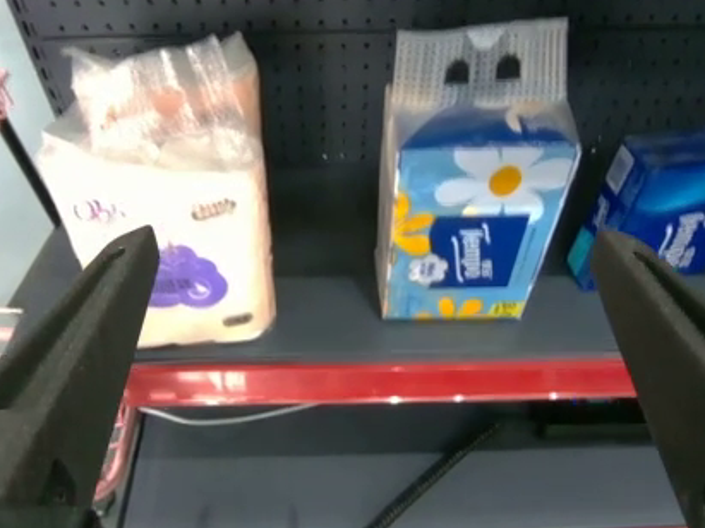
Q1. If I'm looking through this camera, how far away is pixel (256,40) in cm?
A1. 59.5

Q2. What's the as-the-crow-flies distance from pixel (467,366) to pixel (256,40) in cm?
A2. 39.5

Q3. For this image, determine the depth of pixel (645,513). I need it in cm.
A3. 82.0

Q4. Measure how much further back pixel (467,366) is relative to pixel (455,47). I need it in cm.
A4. 11.5

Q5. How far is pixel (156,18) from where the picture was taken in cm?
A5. 57.3

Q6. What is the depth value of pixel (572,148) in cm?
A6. 41.2

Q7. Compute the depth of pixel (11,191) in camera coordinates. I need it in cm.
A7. 130.4

